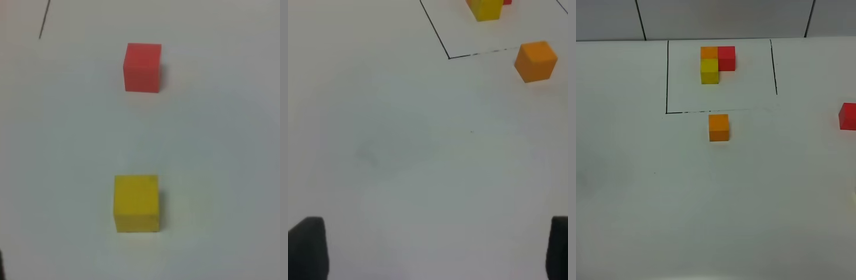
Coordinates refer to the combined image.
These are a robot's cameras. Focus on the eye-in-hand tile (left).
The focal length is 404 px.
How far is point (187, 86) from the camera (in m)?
0.491
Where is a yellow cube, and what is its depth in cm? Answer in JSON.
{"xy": [135, 203], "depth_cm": 35.2}
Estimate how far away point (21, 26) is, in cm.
57.3
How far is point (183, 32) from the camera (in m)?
0.551
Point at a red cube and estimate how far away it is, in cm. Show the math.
Pixel: (142, 66)
Edges: (141, 91), (142, 43)
Size in the image = √((142 − 141)² + (91 − 43)²) = 48 px
Real size ≈ 5.6 cm
Distance from the camera = focal length × real size ÷ size in the image = 404 × 5.6 ÷ 48 = 47.1 cm
